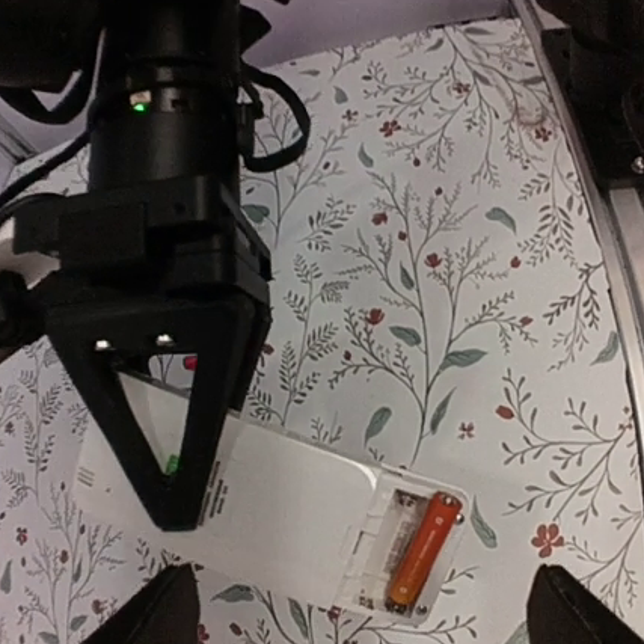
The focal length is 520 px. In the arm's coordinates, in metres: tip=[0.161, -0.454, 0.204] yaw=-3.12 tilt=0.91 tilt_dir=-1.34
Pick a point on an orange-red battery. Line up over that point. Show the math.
Orange-red battery: at (442, 513)
Going straight down, the gripper lands at: (422, 585)
Error right in the image ≈ 0.009 m
Error up in the image ≈ 0.024 m
Image right, in the arm's axes = (cos(yaw), sin(yaw)) = (cos(-3.12), sin(-3.12)) = (-1.000, -0.022)
Image up, in the arm's axes = (-sin(yaw), cos(yaw)) = (0.022, -1.000)
Move = error right * image right + error up * image up = 0.009 * (-1.000, -0.022) + 0.024 * (0.022, -1.000) = (-0.008, -0.024) m
New position = tip + move = (0.161, -0.454) + (-0.008, -0.024) = (0.153, -0.478) m
Distance to move = sqrt((-0.008)^2 + (-0.024)^2) = 0.025 m
Lined up to begin with (within 0.02 m)? 0.025 >= 0.02, so no
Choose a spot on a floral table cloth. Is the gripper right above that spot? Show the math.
Floral table cloth: at (442, 344)
Going straight down, the gripper lands at: (422, 585)
Error right in the image ≈ -0.001 m
Error up in the image ≈ 0.143 m
Image right, in the arm's axes = (cos(yaw), sin(yaw)) = (cos(-3.12), sin(-3.12)) = (-1.000, -0.022)
Image up, in the arm's axes = (-sin(yaw), cos(yaw)) = (0.022, -1.000)
Move = error right * image right + error up * image up = -0.001 * (-1.000, -0.022) + 0.143 * (0.022, -1.000) = (0.004, -0.143) m
New position = tip + move = (0.161, -0.454) + (0.004, -0.143) = (0.165, -0.597) m
Distance to move = sqrt(0.004^2 + (-0.143)^2) = 0.143 m
Lined up (within 0.02 m)? 0.143 >= 0.02, so no
